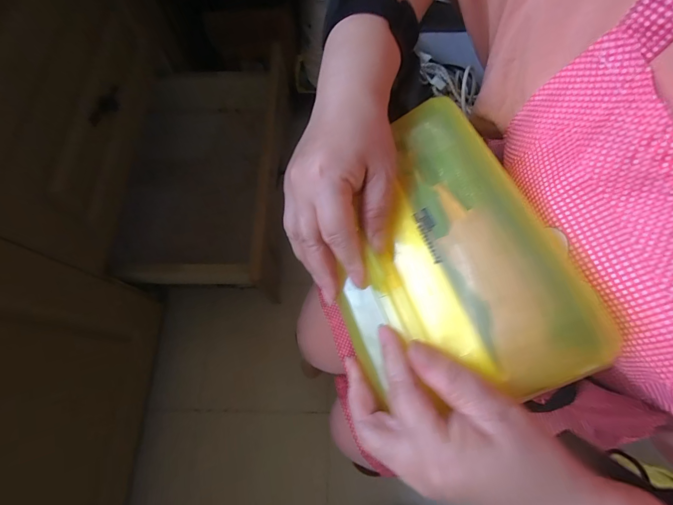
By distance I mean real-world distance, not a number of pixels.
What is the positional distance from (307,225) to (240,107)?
0.794 meters

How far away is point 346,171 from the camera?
20.6 cm

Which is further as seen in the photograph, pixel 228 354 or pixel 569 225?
pixel 228 354

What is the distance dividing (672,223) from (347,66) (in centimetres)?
20.2

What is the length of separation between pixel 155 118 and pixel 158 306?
18.13 inches

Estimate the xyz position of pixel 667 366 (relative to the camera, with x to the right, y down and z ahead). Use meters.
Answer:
(0.169, 0.058, 0.173)

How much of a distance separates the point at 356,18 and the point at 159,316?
73.8cm

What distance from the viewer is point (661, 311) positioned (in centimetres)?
16.8

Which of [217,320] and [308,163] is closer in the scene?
[308,163]

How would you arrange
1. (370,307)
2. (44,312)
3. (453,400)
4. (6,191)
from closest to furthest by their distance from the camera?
1. (453,400)
2. (370,307)
3. (6,191)
4. (44,312)

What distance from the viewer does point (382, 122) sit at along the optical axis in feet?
0.734

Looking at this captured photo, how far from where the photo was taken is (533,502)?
0.165m

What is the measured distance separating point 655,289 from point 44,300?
640mm

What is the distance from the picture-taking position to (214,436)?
2.549 ft

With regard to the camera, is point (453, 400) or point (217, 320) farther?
point (217, 320)

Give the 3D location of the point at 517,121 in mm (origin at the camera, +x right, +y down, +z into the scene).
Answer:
(132, -95, 247)

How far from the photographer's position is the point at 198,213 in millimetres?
788

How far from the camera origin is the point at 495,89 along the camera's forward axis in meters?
0.272

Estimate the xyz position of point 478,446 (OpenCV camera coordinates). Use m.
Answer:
(0.069, 0.095, 0.165)

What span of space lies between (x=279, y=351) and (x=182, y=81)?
68.2 cm

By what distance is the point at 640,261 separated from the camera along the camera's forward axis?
174mm

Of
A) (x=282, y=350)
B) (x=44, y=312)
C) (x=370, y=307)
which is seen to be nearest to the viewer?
(x=370, y=307)

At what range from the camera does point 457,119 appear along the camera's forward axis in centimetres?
25.4
